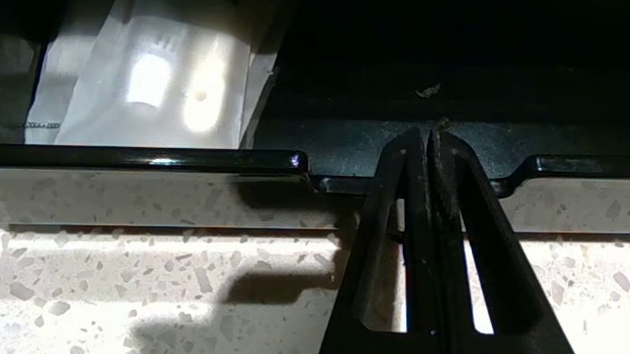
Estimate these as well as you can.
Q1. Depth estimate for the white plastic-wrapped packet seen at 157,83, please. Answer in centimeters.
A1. roughly 14.8 centimeters

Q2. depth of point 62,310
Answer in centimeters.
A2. roughly 16.4 centimeters

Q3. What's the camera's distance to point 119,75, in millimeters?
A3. roughly 147 millimeters

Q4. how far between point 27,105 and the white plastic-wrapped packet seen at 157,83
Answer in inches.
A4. roughly 1.5 inches

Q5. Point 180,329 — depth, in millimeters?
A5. roughly 160 millimeters

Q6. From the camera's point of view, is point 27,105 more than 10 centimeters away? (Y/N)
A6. Y

